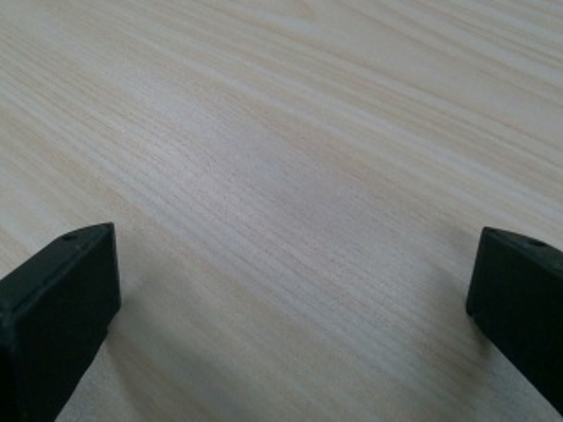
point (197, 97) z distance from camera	13.0cm
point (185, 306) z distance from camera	9.9cm
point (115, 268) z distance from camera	8.0cm
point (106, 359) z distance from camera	9.2cm
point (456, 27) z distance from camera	15.3cm
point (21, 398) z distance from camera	5.2cm
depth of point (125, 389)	8.9cm
